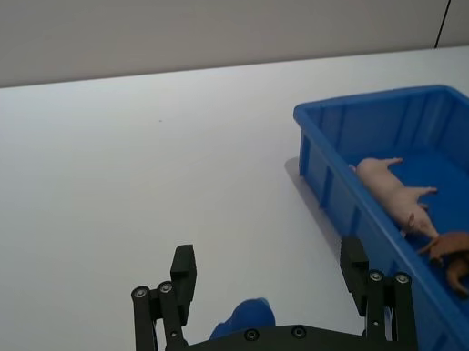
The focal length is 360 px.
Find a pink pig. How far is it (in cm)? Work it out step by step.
Pixel: (399, 200)
Opposite edges: (374, 158), (432, 223)
Apparent size = √((432 - 374)² + (223 - 158)²) = 87 px
Real size ≈ 7.3 cm
Depth = focal length × real size / apparent size = 360 × 7.3 / 87 = 30.2 cm
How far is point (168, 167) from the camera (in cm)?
35.8
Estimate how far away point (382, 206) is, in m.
0.30
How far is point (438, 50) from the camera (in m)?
0.64
